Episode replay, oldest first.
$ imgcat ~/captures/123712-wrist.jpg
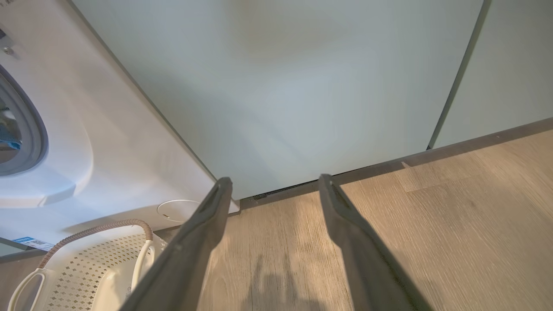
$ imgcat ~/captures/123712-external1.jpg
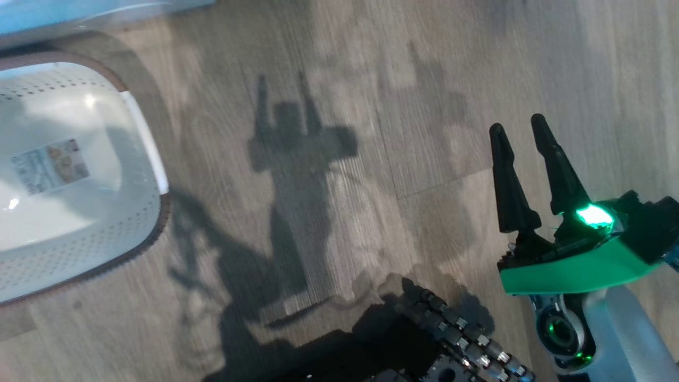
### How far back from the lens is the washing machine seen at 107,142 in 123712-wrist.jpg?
30 cm

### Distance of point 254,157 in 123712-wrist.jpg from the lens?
37 cm

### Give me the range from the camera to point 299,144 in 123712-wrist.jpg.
36 cm

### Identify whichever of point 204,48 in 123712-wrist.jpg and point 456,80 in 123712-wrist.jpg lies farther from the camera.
Point 456,80 in 123712-wrist.jpg

